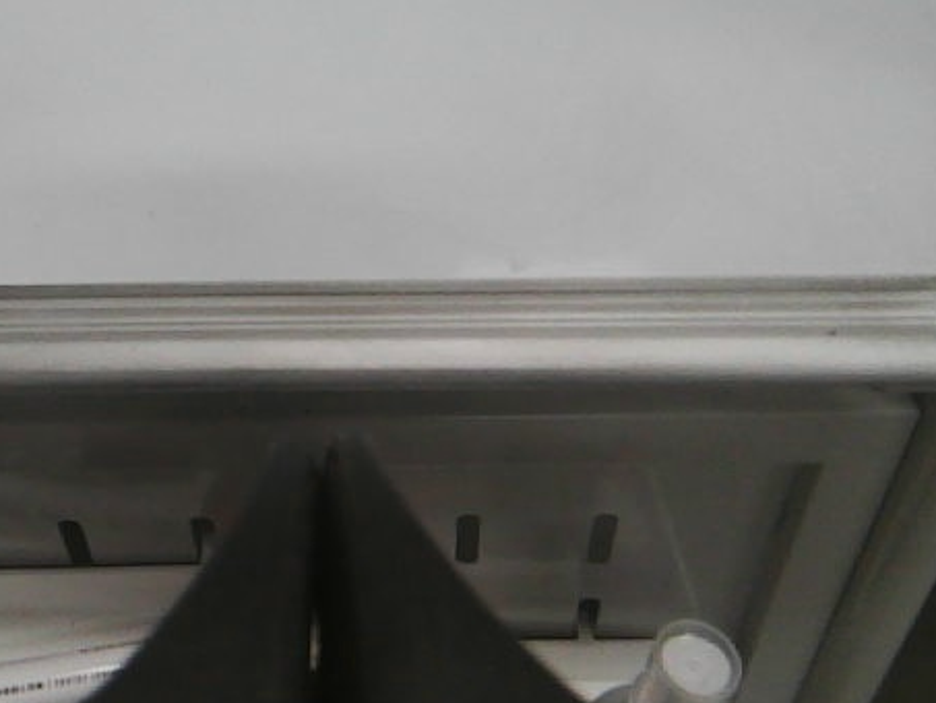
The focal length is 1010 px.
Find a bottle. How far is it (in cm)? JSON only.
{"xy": [684, 683], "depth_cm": 23.2}
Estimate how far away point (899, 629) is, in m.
0.274
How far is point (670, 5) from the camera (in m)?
0.203
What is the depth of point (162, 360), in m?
0.212
